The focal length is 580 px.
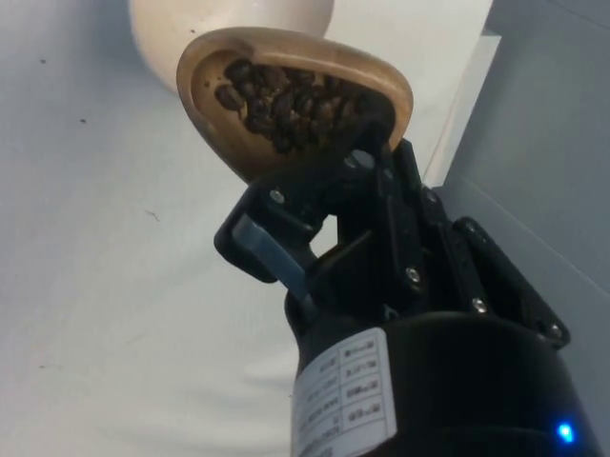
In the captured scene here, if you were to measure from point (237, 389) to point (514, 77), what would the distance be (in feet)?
2.74

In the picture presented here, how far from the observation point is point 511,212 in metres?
1.20

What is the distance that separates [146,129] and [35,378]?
0.787 feet

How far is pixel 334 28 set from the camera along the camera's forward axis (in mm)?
412

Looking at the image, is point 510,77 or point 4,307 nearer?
point 4,307

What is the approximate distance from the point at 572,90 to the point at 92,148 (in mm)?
897

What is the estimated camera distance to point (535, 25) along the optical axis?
3.481ft

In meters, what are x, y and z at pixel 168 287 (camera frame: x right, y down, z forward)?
(-0.117, 0.041, 0.492)

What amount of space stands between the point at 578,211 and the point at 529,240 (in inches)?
5.20

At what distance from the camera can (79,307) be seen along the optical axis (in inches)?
18.09

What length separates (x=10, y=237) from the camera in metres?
0.39

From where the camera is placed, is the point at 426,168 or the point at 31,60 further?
the point at 426,168

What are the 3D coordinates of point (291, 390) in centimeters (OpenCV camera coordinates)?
(-1.9, 18.0, 68.8)

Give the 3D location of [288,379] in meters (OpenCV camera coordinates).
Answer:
(-0.021, 0.162, 0.670)

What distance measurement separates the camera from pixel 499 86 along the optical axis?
116.5 centimetres

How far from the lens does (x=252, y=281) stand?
537mm

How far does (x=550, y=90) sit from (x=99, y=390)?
36.07 inches

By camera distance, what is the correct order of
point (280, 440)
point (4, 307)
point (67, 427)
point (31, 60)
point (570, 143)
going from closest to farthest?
point (31, 60) → point (4, 307) → point (67, 427) → point (280, 440) → point (570, 143)

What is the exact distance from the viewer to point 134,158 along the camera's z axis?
0.40m

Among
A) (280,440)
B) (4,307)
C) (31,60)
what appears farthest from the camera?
(280,440)

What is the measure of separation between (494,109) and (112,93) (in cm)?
98.0

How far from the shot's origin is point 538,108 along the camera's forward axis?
1.09m

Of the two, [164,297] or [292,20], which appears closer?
[292,20]
